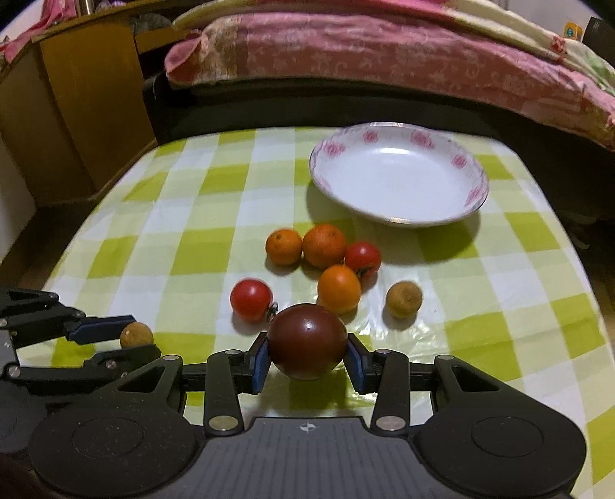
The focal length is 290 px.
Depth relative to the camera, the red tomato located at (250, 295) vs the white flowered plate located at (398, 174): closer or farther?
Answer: Closer.
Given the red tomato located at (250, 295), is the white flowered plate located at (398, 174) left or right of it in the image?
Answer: Right.
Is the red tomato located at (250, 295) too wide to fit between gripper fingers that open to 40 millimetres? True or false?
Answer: False.
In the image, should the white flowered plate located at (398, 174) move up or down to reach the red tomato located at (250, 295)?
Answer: Down.
